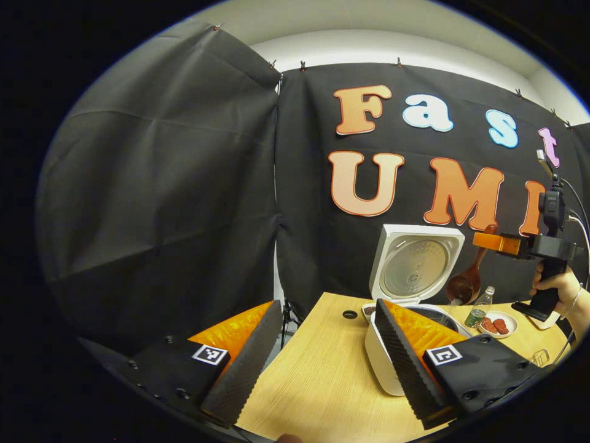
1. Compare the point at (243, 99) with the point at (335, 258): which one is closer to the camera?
The point at (243, 99).
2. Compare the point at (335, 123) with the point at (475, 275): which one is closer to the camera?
The point at (475, 275).
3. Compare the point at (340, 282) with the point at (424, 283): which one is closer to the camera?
The point at (424, 283).
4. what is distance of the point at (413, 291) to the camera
434 mm.
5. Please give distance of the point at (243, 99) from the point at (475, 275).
1027 mm.
